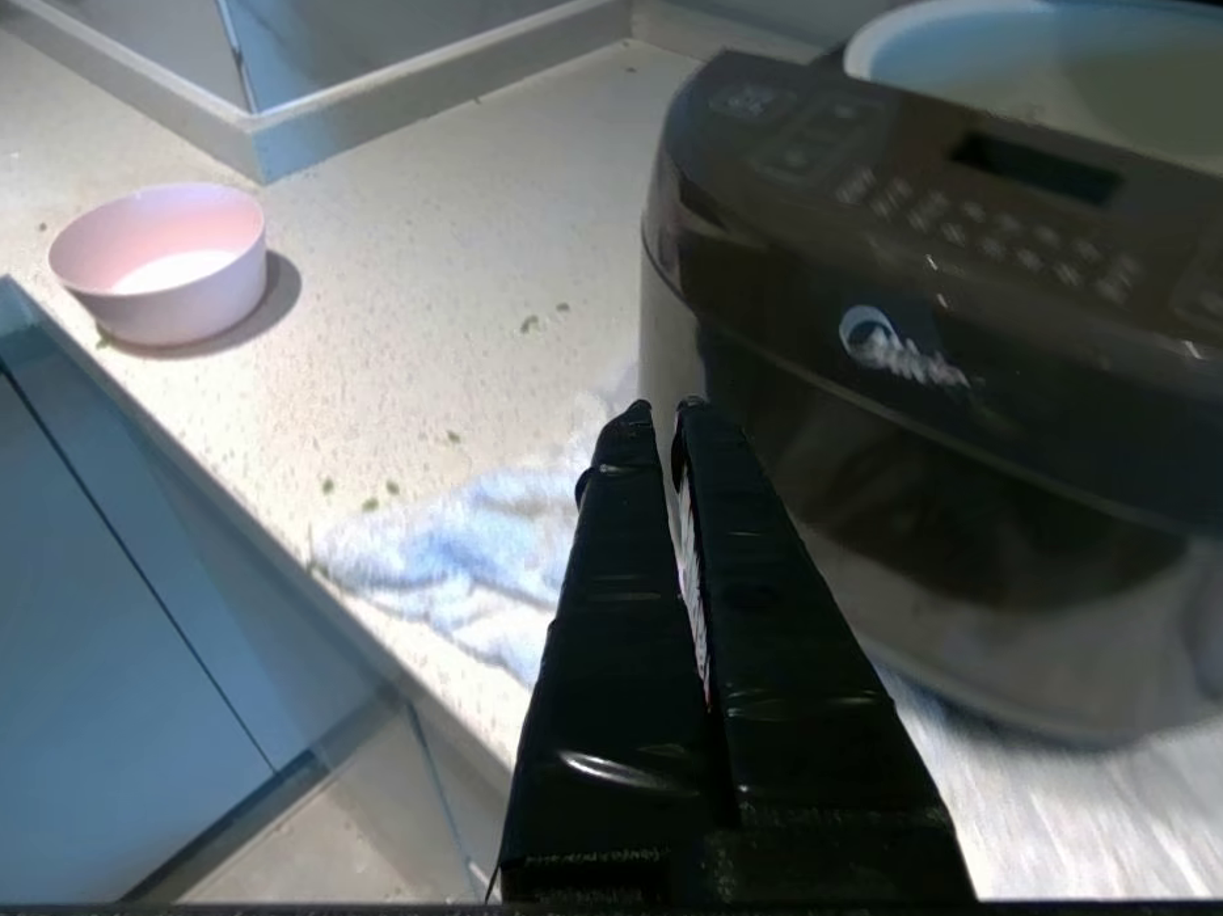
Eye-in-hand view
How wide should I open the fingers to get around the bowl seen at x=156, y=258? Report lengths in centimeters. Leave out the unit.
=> 11.8
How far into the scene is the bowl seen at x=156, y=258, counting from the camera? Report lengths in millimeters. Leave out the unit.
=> 532
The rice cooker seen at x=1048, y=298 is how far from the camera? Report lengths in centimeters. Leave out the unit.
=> 18.9
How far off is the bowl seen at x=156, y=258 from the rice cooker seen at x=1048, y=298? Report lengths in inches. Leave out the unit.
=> 20.7
